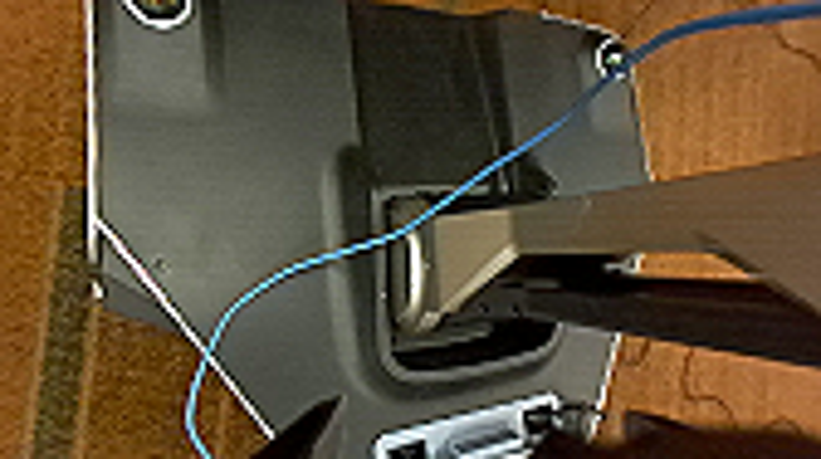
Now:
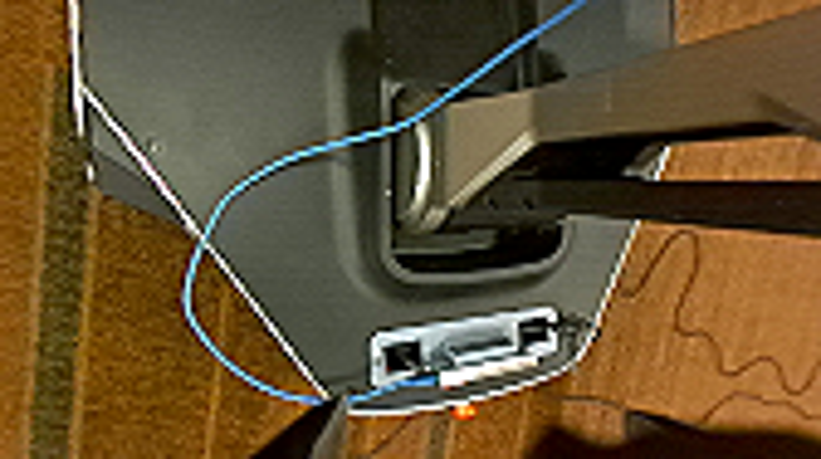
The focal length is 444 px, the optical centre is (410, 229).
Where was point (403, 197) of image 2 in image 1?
[398, 300]
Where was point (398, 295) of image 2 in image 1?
[400, 395]
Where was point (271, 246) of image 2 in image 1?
[272, 355]
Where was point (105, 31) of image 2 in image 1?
[119, 168]
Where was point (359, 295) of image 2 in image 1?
[360, 397]
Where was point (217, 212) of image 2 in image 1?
[222, 324]
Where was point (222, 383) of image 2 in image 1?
out of view
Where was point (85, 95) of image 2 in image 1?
[99, 227]
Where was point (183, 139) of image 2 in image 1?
[188, 258]
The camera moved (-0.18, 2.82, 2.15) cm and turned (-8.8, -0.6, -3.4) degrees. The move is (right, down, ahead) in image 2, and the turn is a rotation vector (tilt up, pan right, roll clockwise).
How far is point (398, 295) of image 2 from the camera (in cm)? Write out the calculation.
In image 1: (400, 395)
Lens distortion: small
Without the rotation = (400, 395) rotated by (8.8, 0.6, 3.4) degrees = (398, 320)
Parallax in y = 320 - 295 = 25 px
Pixels from centre = 320 - 229 = 91 px
Depth = (focal length * move down - pixels from centre * move ahead) / parallax = (444 * 2.82 - 91 * 2.15) / 25 = (1252.08 - 195.65) / 25 = 1056.43 / 25 = 42.3 cm
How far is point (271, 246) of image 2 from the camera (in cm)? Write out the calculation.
In image 1: (272, 355)
Lens distortion: small
Without the rotation = (272, 355) rotated by (8.8, 0.6, 3.4) degrees = (276, 276)
Parallax in y = 276 - 246 = 30 px
Pixels from centre = 276 - 229 = 47 px
Depth = (focal length * move down - pixels from centre * move ahead) / parallax = (444 * 2.82 - 47 * 2.15) / 30 = (1252.08 - 101.05) / 30 = 1151.03 / 30 = 38.4 cm
